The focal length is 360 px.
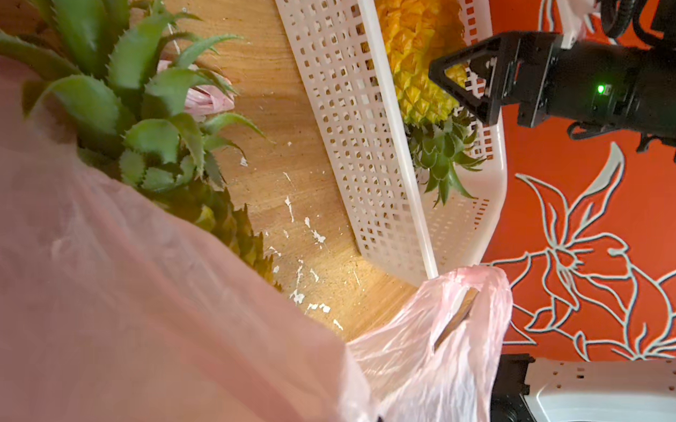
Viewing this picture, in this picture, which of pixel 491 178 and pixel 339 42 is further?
pixel 491 178

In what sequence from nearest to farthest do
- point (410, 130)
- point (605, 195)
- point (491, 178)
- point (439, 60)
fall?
point (439, 60) → point (410, 130) → point (491, 178) → point (605, 195)

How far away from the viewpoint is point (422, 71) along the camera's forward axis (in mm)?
329

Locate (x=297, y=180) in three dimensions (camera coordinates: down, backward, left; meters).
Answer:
(-0.024, -0.316, 0.033)

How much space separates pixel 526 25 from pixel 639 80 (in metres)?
0.479

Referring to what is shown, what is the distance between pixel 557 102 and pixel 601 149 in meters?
0.440

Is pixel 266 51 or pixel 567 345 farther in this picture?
pixel 567 345

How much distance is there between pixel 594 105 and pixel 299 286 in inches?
10.84

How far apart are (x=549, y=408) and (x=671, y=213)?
0.400m

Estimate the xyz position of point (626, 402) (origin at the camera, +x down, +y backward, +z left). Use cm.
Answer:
(20.2, -37.5, -32.5)

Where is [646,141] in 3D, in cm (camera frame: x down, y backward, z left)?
(-5.2, -27.9, -25.1)

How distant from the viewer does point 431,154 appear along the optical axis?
369 millimetres

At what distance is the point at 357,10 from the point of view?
23.9cm

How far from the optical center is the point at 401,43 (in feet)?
1.061

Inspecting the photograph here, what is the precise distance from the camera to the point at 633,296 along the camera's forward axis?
2.066ft

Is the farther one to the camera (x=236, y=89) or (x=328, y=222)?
(x=328, y=222)

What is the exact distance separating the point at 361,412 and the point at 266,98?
24.9 centimetres

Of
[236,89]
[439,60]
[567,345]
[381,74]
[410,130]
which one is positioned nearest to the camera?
[381,74]

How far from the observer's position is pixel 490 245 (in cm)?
77.5

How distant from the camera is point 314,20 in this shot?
267mm

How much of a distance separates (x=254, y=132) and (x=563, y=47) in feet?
0.818

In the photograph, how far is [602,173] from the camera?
2.049ft

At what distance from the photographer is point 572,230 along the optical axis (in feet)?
2.201
